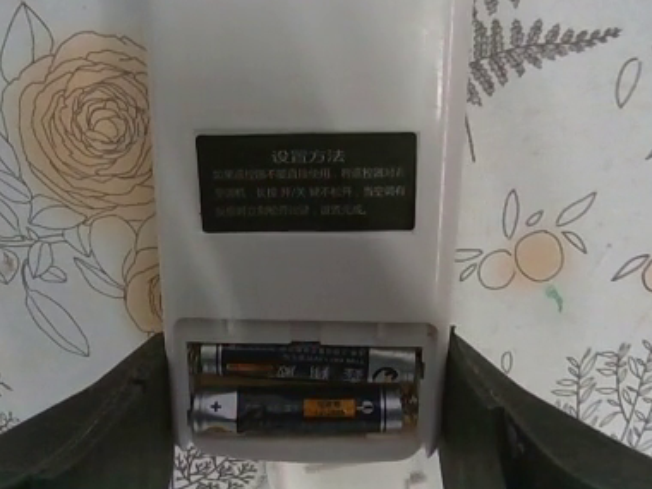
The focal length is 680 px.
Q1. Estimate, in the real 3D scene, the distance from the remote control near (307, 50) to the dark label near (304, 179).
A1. Around 2.1 centimetres

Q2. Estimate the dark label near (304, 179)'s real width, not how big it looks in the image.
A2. Around 1.7 centimetres

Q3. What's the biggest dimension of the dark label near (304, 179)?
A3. Around 3.6 centimetres

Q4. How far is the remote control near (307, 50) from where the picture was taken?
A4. Around 10.6 centimetres

